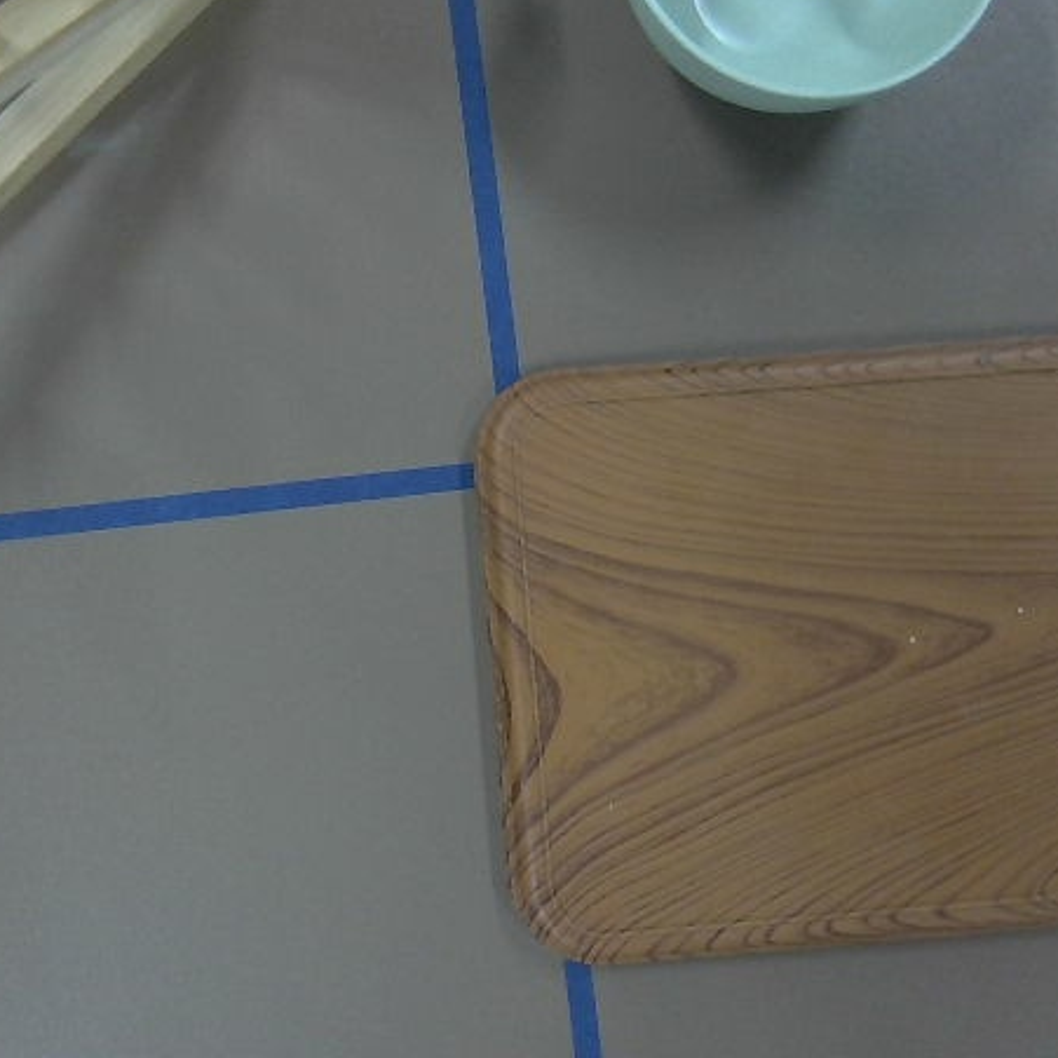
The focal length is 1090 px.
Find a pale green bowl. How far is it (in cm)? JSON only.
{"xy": [780, 19], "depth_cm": 41.5}
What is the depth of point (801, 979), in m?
0.40
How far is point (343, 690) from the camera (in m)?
0.40
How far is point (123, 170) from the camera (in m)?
0.41
